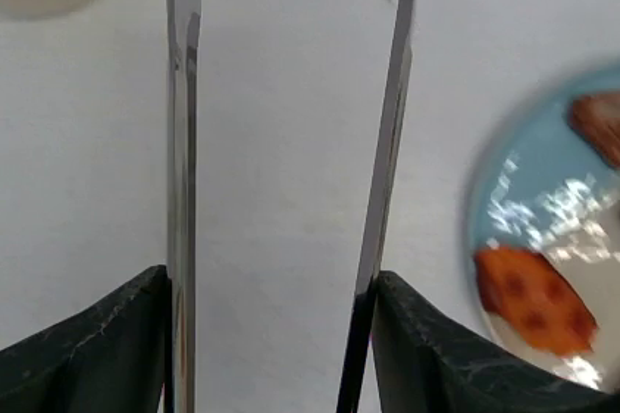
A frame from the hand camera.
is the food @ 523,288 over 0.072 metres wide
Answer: Nope.
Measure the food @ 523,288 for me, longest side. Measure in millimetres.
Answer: 74 millimetres.
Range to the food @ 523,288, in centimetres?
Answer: 29.9 centimetres.
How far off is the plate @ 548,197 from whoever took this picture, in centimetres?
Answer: 32.0 centimetres.
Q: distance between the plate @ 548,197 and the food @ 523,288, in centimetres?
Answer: 5.7 centimetres.
